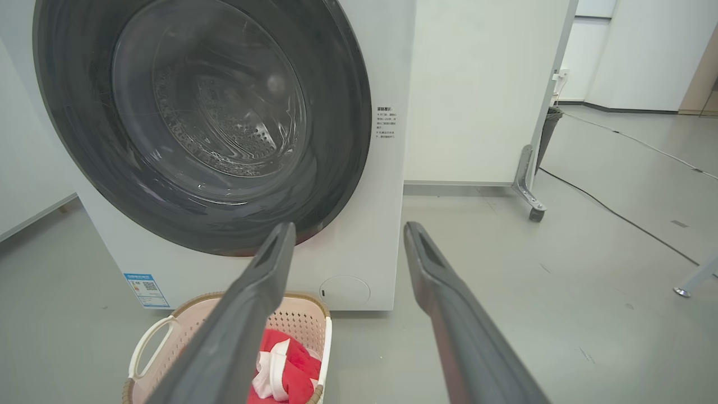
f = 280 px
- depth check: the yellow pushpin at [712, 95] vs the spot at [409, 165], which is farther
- no yellow pushpin visible
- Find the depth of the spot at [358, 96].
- approximately 0.390 m
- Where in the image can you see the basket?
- [303, 316]
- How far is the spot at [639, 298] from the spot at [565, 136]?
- approximately 1.863 m
